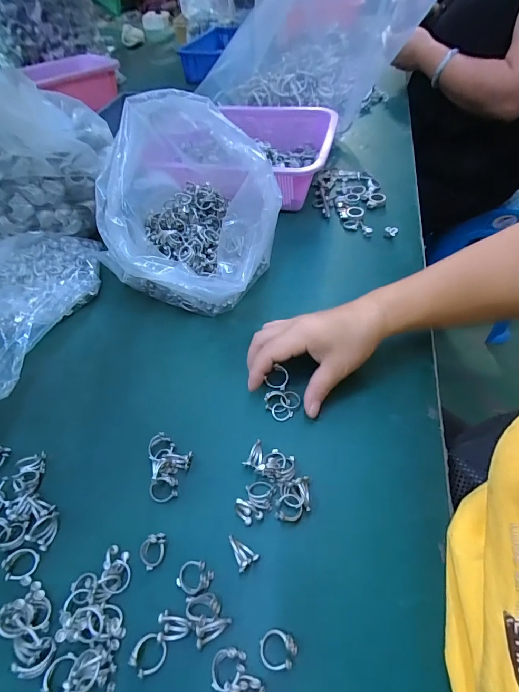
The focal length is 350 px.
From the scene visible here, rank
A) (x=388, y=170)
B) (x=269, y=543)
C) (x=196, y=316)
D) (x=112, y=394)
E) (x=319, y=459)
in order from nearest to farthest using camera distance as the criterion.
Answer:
(x=269, y=543)
(x=319, y=459)
(x=112, y=394)
(x=196, y=316)
(x=388, y=170)

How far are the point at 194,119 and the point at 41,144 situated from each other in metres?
0.182

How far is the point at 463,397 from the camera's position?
1141mm

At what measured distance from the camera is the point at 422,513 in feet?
0.914

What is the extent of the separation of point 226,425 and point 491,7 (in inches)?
32.13

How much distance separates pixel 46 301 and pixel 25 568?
0.288 m

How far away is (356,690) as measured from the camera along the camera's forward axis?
222 mm

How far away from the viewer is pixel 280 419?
337 mm

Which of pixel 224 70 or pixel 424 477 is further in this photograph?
pixel 224 70

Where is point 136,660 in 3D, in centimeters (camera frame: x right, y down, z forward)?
(-7.9, 20.1, 22.6)

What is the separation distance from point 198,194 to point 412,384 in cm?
34.5

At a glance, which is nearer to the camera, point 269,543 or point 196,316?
point 269,543

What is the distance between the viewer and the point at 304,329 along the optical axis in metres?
0.318

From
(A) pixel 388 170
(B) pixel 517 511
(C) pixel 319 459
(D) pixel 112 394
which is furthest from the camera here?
(A) pixel 388 170

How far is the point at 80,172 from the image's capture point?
444 millimetres

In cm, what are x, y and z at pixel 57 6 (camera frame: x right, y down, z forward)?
(-49.6, -83.4, 86.4)

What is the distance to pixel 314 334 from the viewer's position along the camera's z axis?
31.7cm

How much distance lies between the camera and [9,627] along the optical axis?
0.784 ft

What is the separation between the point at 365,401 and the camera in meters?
0.344

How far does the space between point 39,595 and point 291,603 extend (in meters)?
0.180

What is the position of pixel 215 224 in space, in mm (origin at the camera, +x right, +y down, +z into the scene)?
(-57, -160, 465)

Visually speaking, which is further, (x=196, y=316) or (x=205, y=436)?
(x=196, y=316)

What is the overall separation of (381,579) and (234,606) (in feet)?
0.352
